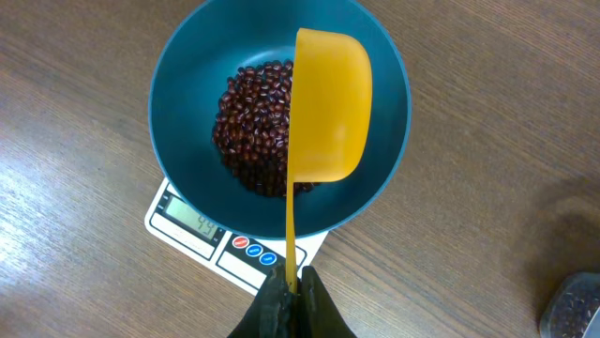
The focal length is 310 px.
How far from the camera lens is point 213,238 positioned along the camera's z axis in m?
0.28

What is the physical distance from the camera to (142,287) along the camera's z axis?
0.30m

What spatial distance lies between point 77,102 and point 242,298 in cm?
25.6

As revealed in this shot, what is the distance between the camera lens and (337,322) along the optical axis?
0.06 meters

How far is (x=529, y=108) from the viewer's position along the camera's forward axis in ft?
0.96

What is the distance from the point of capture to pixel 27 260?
0.30m

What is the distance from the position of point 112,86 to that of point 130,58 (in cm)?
3.4

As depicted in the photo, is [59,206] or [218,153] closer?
[218,153]

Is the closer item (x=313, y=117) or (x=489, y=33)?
(x=313, y=117)

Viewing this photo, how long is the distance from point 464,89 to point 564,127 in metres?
0.10

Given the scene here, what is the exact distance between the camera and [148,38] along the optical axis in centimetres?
30.5

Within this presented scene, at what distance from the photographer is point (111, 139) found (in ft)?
0.99

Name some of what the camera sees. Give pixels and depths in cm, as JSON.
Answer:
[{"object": "bowl", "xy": [183, 85], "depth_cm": 22.2}, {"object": "yellow scoop", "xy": [328, 104], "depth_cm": 11.4}, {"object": "beans", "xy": [248, 123], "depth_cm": 25.3}]

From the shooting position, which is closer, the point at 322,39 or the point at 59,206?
the point at 322,39

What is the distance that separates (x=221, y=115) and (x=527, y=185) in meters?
0.29

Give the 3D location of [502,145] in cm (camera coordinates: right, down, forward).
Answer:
(19.8, -2.3, 29.2)

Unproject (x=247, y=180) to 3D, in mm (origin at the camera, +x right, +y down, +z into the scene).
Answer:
(-42, 10, 252)

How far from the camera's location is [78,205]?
30.2 cm
